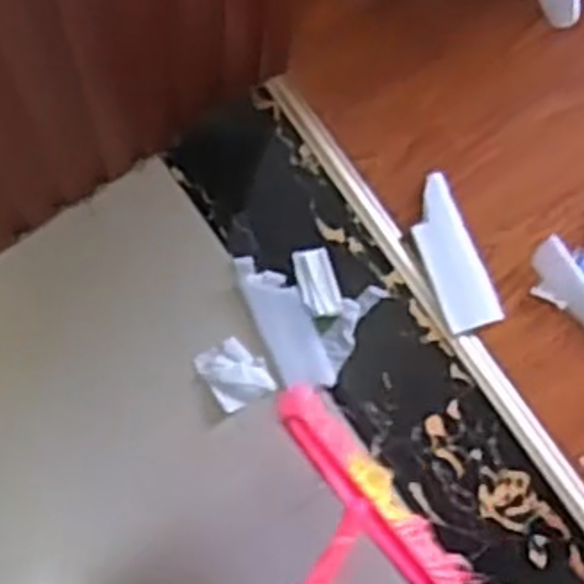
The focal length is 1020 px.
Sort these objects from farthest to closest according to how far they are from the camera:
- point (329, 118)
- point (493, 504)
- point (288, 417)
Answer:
point (329, 118)
point (493, 504)
point (288, 417)

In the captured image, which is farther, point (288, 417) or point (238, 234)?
point (238, 234)

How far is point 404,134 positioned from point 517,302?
12.27 inches

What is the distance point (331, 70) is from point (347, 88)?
3.8cm

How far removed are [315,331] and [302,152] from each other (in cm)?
27.3

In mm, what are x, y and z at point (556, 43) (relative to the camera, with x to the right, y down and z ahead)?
(384, -361, 1557)

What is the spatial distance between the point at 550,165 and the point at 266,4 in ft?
1.693

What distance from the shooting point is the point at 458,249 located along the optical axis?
5.063 ft

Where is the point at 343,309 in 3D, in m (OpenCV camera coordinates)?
(0.074, 0.027, 1.493)

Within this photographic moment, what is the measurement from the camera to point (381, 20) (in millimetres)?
1608

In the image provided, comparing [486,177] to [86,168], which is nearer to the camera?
[86,168]

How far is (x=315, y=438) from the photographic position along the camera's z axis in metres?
1.272

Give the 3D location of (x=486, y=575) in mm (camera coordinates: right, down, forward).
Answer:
(274, 402, 1450)

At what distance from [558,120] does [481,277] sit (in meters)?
0.263

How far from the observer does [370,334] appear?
1.501 metres

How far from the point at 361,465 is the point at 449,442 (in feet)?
0.674

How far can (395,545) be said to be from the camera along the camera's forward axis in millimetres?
1261

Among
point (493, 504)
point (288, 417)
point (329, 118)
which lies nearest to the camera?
point (288, 417)

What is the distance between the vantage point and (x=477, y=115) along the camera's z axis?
159.6cm

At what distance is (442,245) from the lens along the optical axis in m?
1.540

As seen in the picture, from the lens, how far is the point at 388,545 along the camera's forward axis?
1.269 meters

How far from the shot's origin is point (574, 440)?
1.538m

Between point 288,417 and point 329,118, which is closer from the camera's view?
point 288,417
